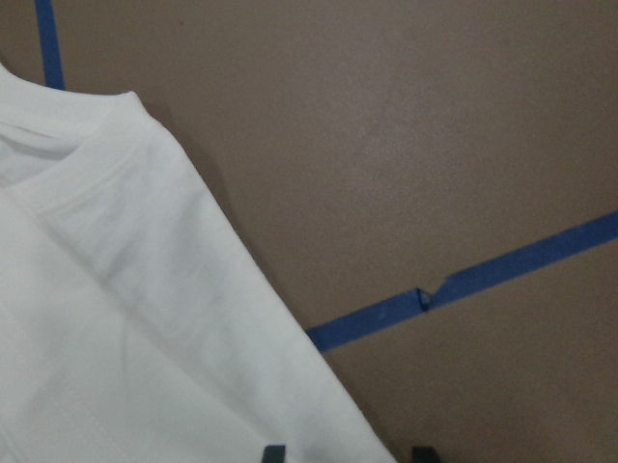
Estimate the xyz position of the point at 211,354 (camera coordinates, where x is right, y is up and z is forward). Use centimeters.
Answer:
(-3.8, -4.8, 17.1)

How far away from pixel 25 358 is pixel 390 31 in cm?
22.0

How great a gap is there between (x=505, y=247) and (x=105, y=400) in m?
0.16

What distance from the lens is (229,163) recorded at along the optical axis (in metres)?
0.20

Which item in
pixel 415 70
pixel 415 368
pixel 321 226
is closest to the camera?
pixel 415 368

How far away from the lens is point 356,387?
0.533 ft

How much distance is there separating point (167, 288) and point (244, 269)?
3.3cm

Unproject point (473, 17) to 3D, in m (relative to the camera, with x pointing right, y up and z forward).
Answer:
(0.081, 0.105, 0.221)

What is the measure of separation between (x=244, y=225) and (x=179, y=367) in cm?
6.3

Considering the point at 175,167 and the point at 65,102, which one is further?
the point at 65,102

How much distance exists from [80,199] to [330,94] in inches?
4.92

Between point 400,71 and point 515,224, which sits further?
point 400,71

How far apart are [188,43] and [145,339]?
155mm

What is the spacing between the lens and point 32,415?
0.547ft

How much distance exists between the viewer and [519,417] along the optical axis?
0.15 metres

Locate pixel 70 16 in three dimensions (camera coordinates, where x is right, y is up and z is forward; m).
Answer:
(-0.139, 0.124, 0.258)

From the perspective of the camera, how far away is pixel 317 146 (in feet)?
0.67

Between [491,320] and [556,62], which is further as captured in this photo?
[556,62]

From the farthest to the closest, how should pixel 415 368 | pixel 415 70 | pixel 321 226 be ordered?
pixel 415 70
pixel 321 226
pixel 415 368

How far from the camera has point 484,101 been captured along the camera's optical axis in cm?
20.2

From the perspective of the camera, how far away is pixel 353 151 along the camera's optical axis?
200mm

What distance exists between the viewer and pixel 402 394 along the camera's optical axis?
0.16 metres

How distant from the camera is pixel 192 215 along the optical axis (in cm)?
19.2
